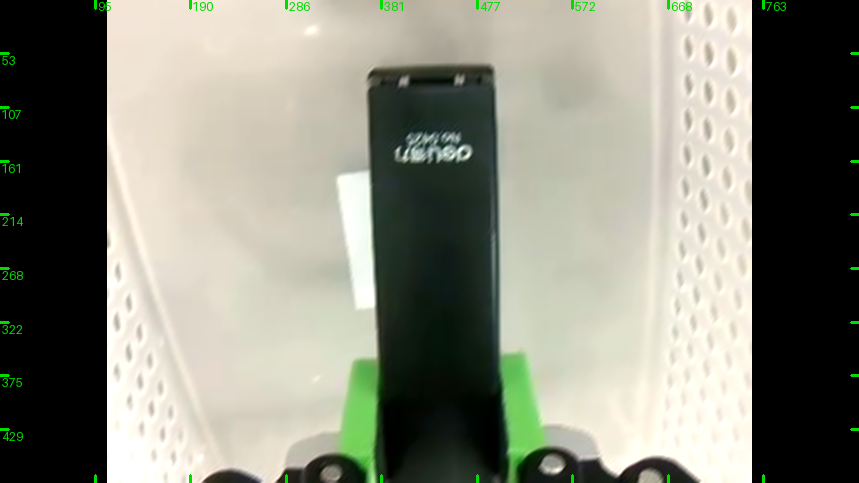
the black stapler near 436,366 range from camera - 13.5 centimeters.
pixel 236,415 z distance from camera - 23.3 centimeters.
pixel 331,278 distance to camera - 21.2 centimeters.
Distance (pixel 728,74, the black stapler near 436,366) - 11.5 centimeters.
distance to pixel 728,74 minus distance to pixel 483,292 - 3.2 centimeters.
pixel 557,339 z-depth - 23.3 centimeters.
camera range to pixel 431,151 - 12.5 centimeters.
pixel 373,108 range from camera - 12.3 centimeters.
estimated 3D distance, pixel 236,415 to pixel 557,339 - 12.6 centimeters.
